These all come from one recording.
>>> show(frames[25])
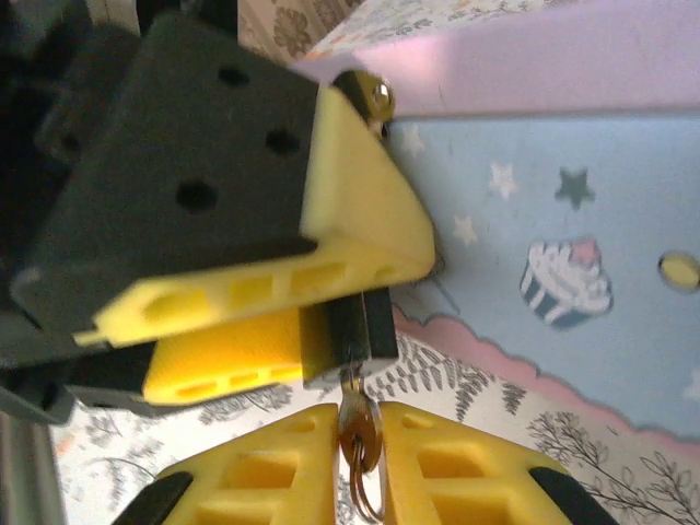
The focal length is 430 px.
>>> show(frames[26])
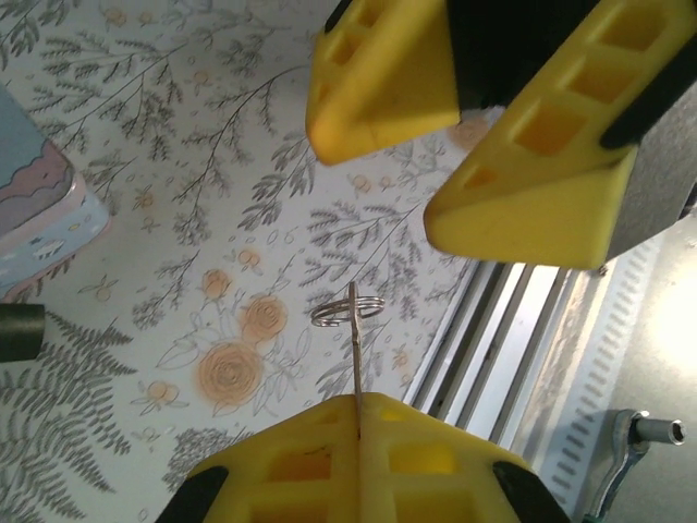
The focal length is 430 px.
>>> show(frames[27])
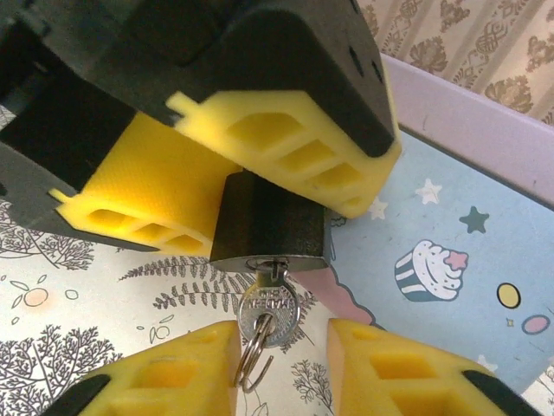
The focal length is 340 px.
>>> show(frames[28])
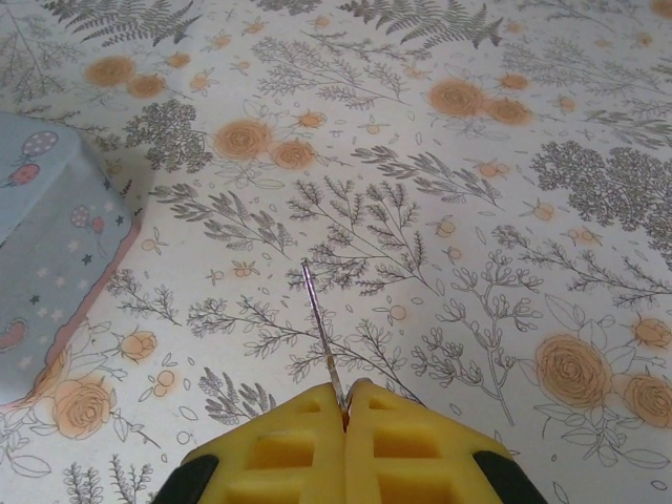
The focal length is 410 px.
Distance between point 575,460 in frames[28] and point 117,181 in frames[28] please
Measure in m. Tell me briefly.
Roughly 0.321 m in a straight line.
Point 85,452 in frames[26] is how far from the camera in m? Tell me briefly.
I'd say 0.240 m.
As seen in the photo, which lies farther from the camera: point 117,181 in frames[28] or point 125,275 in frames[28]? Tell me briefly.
Point 117,181 in frames[28] is the farther one.
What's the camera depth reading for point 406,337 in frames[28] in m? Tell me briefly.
Point 406,337 in frames[28] sits about 0.227 m away.
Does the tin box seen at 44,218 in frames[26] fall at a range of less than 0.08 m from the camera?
No.
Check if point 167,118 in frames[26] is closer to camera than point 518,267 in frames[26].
Yes.
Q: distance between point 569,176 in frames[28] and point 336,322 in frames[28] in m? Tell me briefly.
About 0.198 m.
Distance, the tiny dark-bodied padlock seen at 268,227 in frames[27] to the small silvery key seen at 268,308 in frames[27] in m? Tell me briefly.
Around 0.021 m, point to point.
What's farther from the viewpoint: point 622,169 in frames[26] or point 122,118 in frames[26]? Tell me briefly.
Looks like point 122,118 in frames[26].
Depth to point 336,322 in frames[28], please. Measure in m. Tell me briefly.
That's 0.232 m.
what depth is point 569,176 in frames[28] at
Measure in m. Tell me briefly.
Around 0.288 m.
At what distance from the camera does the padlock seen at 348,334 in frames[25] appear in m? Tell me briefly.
Close to 0.086 m.
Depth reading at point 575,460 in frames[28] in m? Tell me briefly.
Its depth is about 0.196 m.
